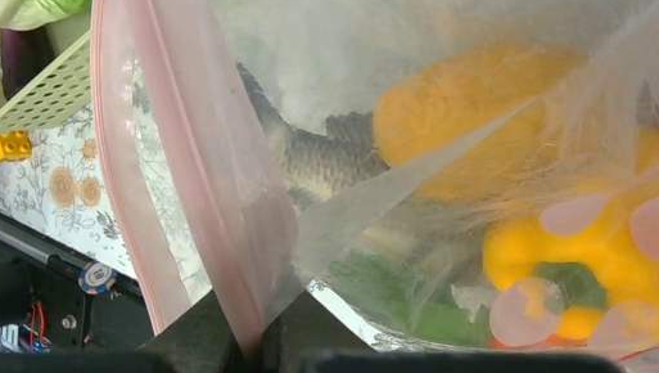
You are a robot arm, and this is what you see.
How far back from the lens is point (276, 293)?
The camera is 4 inches from point (276, 293).
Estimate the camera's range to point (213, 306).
Looks like 4 inches.
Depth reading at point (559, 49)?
Around 11 inches.
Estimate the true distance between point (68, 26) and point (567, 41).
Somewhere around 16 inches.
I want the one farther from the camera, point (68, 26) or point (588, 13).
Point (68, 26), it's more distant.
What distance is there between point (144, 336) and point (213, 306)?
Approximately 16 inches.
